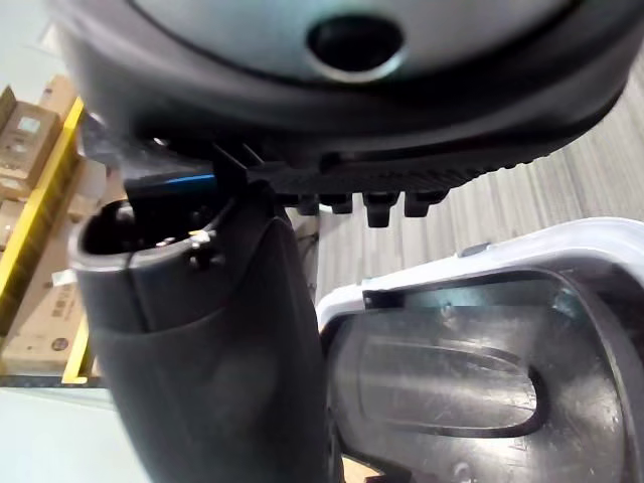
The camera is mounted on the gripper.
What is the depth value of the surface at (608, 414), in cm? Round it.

16 cm

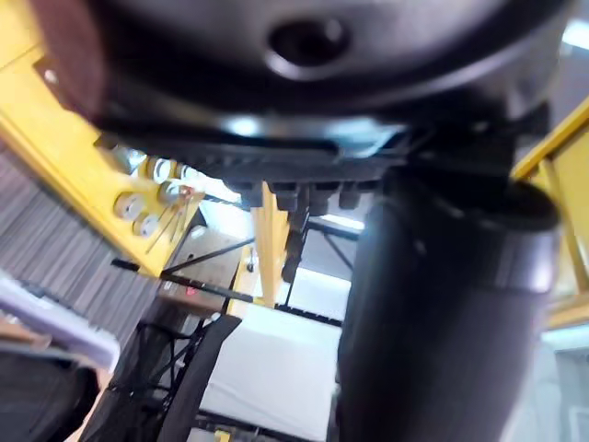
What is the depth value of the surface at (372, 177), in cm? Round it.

7 cm

